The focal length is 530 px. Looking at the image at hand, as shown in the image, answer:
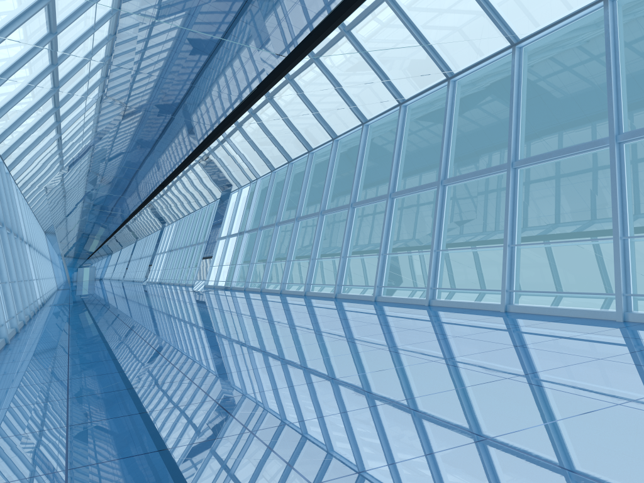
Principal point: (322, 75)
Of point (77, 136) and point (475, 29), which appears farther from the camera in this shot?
point (77, 136)

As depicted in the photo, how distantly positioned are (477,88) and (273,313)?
4316 cm

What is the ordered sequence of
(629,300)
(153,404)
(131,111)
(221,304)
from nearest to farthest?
(153,404) < (629,300) < (131,111) < (221,304)

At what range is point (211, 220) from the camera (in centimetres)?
3009

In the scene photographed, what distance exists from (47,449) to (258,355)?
118 inches

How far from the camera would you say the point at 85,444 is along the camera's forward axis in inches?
127

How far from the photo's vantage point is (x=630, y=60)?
55.2 metres

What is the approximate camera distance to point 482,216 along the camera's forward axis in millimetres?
44485

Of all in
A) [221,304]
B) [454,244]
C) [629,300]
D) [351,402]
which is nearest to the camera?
[351,402]

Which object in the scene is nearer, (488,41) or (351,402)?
(351,402)

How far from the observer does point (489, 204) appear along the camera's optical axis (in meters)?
45.4

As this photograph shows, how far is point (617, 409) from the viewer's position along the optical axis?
10.3ft

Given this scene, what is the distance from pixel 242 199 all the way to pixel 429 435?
21378 mm

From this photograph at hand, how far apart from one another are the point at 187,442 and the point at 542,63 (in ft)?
183

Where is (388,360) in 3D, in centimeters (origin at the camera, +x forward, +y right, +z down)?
(505, 63, 270)

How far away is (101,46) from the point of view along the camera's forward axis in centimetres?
756

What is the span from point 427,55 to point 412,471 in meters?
7.02

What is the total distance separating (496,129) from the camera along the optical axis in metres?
49.3

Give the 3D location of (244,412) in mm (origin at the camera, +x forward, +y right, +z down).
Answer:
(3660, -530, 2314)

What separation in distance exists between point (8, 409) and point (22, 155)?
12541 millimetres

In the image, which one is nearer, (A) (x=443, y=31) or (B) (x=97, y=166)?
(A) (x=443, y=31)

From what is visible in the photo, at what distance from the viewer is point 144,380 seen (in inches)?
195

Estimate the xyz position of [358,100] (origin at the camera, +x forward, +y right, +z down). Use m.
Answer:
(11.48, 0.79, 0.55)
